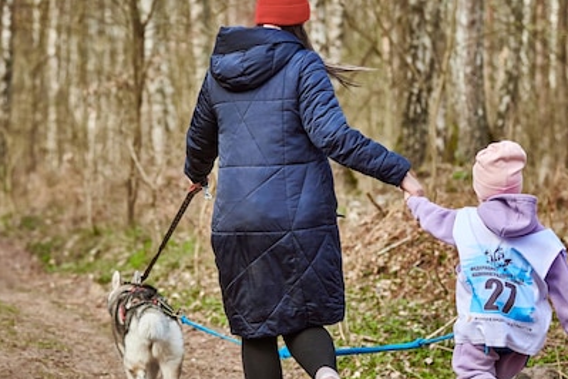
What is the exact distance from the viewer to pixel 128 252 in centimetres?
1281

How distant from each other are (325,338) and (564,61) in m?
12.4

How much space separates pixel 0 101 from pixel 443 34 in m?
9.84

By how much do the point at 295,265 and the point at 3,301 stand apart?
22.8ft

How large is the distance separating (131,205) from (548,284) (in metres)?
9.82

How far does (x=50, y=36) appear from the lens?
24468mm

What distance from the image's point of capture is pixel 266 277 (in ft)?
15.5

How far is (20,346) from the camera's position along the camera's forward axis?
8.05m

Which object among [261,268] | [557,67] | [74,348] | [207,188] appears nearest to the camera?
[261,268]

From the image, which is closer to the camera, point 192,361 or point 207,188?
point 207,188

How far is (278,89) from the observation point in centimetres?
477

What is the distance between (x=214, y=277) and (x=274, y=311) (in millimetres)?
6011

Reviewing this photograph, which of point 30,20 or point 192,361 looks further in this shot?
point 30,20

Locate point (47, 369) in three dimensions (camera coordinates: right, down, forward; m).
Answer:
(-1.79, 1.37, 7.32)

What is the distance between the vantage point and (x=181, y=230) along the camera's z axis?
1303 centimetres

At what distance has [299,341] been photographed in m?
4.74

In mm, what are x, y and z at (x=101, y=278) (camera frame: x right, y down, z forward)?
(-2292, 1119, 12168)

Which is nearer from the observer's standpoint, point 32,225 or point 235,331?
point 235,331

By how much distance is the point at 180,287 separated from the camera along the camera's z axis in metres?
10.9

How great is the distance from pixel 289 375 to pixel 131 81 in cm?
779

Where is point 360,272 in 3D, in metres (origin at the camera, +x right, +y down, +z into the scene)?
(0.75, 0.81, 9.47)

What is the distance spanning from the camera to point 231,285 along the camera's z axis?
15.9 feet

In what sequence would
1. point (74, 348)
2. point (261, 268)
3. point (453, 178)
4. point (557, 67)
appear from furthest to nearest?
1. point (557, 67)
2. point (453, 178)
3. point (74, 348)
4. point (261, 268)
